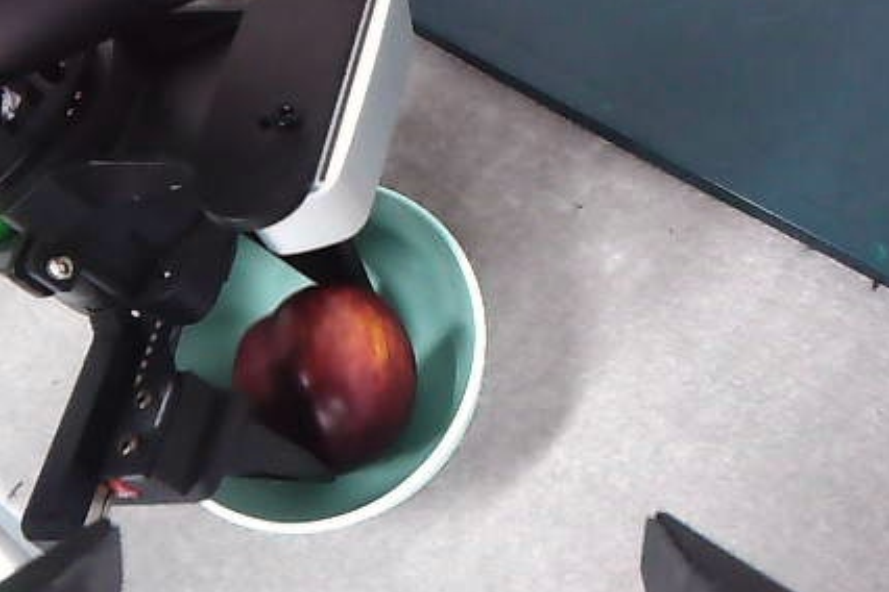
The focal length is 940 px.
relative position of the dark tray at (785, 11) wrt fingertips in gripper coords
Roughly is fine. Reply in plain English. It's 15 cm to the right, 5 cm up and 27 cm forward.
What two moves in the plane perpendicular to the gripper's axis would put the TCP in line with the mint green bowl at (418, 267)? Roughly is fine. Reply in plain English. The in-plane displacement from the gripper axis to the mint green bowl at (418, 267) amounts to 1 cm to the right and 3 cm down.
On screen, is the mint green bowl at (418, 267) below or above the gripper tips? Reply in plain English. The mint green bowl at (418, 267) appears above the gripper tips in the 2D image.
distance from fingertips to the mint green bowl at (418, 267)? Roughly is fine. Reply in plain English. I estimate 20 cm.
